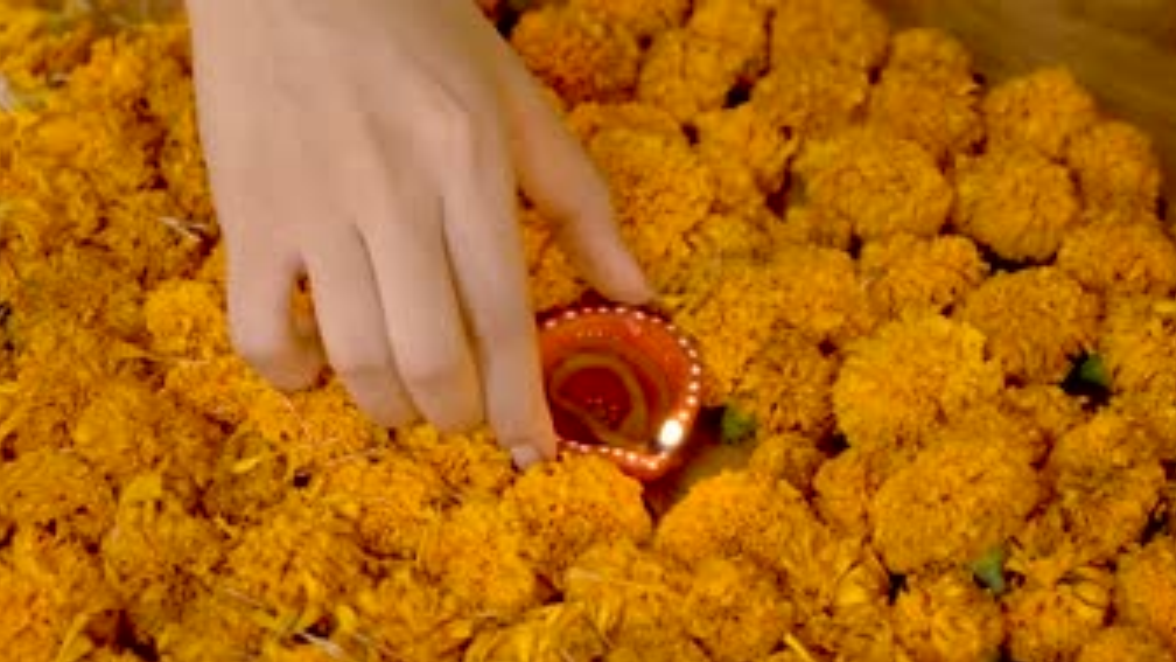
Query: Looking at the picture, what's the actual width of the diya, in m?
Result: 0.051
Query: Along the viewing direction, how far away is the diya, in m?
Result: 0.773
Query: I'd like the real length of the orange marigold flower seen at (953, 502), please. (in m)
Result: 0.044
Query: Give the depth of the orange marigold flower seen at (953, 502) relative to the camera. (in m)
Result: 0.728
